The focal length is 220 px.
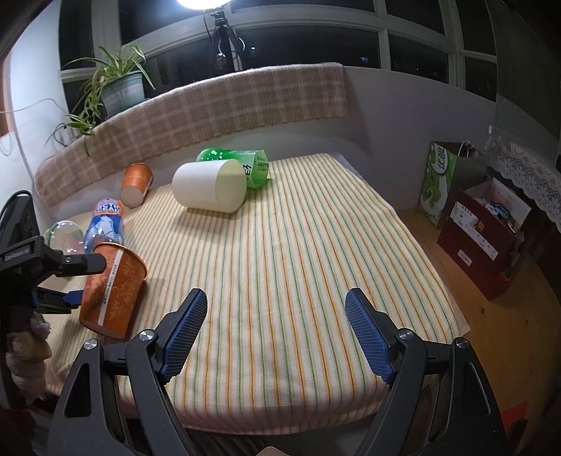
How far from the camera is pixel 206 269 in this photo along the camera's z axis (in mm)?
227

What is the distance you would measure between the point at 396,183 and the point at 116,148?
0.77 meters

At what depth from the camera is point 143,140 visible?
386mm

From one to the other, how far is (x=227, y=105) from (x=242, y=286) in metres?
0.37

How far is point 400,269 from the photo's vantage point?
0.19 metres

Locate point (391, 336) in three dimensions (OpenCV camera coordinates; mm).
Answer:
(45, 40, 69)

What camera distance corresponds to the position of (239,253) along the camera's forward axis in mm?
239

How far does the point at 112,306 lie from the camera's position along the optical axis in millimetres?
148

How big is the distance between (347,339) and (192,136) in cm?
45.7

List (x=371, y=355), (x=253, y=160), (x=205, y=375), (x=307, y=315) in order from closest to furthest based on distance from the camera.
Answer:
(x=371, y=355), (x=205, y=375), (x=307, y=315), (x=253, y=160)

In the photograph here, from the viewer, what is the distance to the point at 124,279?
171 millimetres

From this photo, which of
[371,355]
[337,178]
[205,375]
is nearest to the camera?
[371,355]

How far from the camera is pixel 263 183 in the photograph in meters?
0.35

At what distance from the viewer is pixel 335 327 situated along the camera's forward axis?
0.16 metres

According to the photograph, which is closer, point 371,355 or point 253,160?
point 371,355

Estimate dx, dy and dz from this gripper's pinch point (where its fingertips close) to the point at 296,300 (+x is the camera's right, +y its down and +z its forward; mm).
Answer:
(17, 23, 56)

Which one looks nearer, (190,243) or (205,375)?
(205,375)

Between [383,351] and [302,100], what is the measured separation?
459 mm

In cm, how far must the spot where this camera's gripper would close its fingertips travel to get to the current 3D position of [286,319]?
5.6

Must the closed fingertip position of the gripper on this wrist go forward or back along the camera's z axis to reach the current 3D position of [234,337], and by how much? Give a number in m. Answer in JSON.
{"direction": "forward", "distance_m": 0.035}

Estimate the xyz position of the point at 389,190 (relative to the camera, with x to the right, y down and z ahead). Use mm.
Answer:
(342, -129, 581)

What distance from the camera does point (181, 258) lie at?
0.804 ft

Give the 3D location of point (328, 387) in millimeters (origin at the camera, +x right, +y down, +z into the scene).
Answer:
(37, 110, 123)

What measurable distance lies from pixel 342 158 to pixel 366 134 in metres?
0.15

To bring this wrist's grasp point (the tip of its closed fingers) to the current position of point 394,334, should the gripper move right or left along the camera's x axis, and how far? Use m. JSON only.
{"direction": "right", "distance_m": 0.046}

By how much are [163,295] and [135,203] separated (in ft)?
0.85

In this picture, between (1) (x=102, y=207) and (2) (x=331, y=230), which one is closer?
(2) (x=331, y=230)
